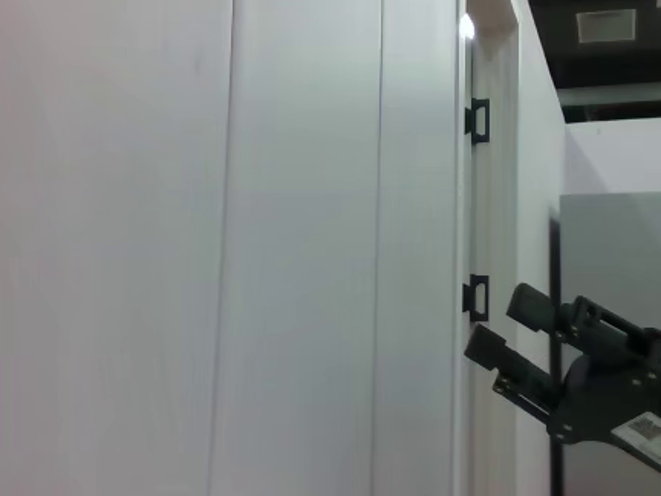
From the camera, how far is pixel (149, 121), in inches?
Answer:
~16 inches.
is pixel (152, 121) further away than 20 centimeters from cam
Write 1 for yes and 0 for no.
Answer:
1
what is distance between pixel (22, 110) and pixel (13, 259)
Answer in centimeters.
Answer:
~5 centimeters.
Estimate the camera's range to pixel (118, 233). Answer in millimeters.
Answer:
~393 millimeters.
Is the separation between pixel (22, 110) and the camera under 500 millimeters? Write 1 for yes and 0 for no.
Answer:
1
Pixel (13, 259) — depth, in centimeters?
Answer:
~34 centimeters.
